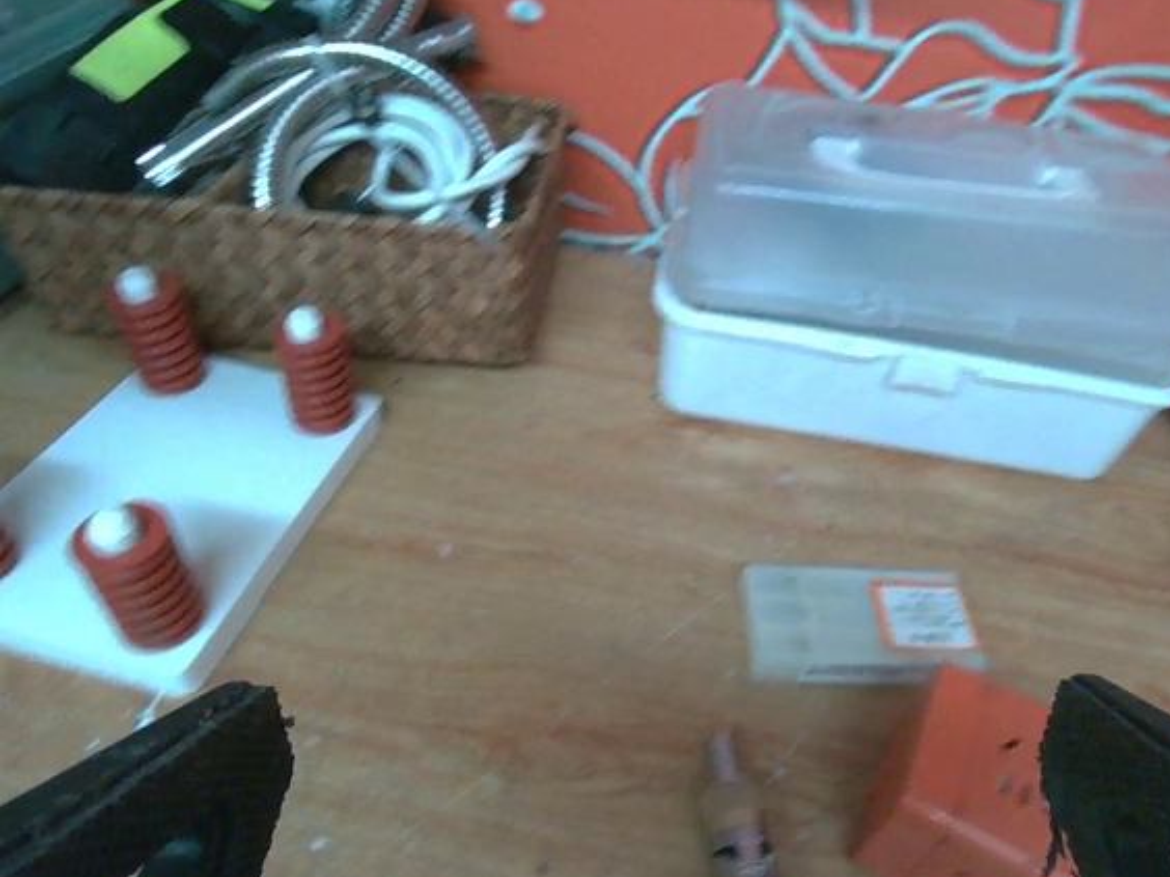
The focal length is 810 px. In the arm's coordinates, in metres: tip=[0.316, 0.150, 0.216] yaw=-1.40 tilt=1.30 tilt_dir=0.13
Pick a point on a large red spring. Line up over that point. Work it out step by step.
Large red spring: pixel (127, 552)
Spot straight below the gripper: below the image
Offset right in the image ≈ -0.161 m
Offset up in the image ≈ 0.117 m
Image right, in the arm's axes = (cos(yaw), sin(yaw)) = (cos(-1.40), sin(-1.40)) = (0.170, -0.985)
Image up, in the arm's axes = (-sin(yaw), cos(yaw)) = (0.985, 0.170)
Move = offset right × image right + offset up × image up = -0.161 × (0.170, -0.985) + 0.117 × (0.985, 0.170) = (0.088, 0.178) m
New position = tip + move = (0.316, 0.150) + (0.088, 0.178) = (0.404, 0.328) m
Distance to move = √(0.088² + 0.178²) = 0.199 m
Lined up already (within 0.02 m)? 0.199 ≥ 0.02, so no
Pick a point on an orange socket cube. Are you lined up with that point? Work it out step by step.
Orange socket cube: pixel (957, 832)
Spot straight below the gripper: below the image
Offset right in the image ≈ 0.105 m
Offset up in the image ≈ 0.050 m
Image right, in the arm's axes = (cos(yaw), sin(yaw)) = (cos(-1.40), sin(-1.40)) = (0.170, -0.985)
Image up, in the arm's axes = (-sin(yaw), cos(yaw)) = (0.985, 0.170)
Move = offset right × image right + offset up × image up = 0.105 × (0.170, -0.985) + 0.050 × (0.985, 0.170) = (0.067, -0.095) m
New position = tip + move = (0.316, 0.150) + (0.067, -0.095) = (0.383, 0.055) m
Distance to move = √(0.067² + (-0.095)²) = 0.116 m
Lined up (within 0.02 m)? 0.116 ≥ 0.02, so no
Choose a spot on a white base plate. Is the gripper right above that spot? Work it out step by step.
White base plate: pixel (218, 455)
Spot straight below the gripper: below the image
Offset right in the image ≈ -0.183 m
Offset up in the image ≈ 0.211 m
Image right, in the arm's axes = (cos(yaw), sin(yaw)) = (cos(-1.40), sin(-1.40)) = (0.170, -0.985)
Image up, in the arm's axes = (-sin(yaw), cos(yaw)) = (0.985, 0.170)
Move = offset right × image right + offset up × image up = -0.183 × (0.170, -0.985) + 0.211 × (0.985, 0.170) = (0.177, 0.216) m
New position = tip + move = (0.316, 0.150) + (0.177, 0.216) = (0.493, 0.366) m
Distance to move = √(0.177² + 0.216²) = 0.279 m
Lined up (within 0.02 m)? 0.279 ≥ 0.02, so no
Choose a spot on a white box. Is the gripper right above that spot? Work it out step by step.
White box: pixel (1017, 411)
Spot straight below the gripper: below the image
Offset right in the image ≈ 0.195 m
Offset up in the image ≈ 0.262 m
Image right, in the arm's axes = (cos(yaw), sin(yaw)) = (cos(-1.40), sin(-1.40)) = (0.170, -0.985)
Image up, in the arm's axes = (-sin(yaw), cos(yaw)) = (0.985, 0.170)
Move = offset right × image right + offset up × image up = 0.195 × (0.170, -0.985) + 0.262 × (0.985, 0.170) = (0.291, -0.148) m
New position = tip + move = (0.316, 0.150) + (0.291, -0.148) = (0.607, 0.002) m
Distance to move = √(0.291² + (-0.148)²) = 0.326 m
Lined up (within 0.02 m)? 0.326 ≥ 0.02, so no
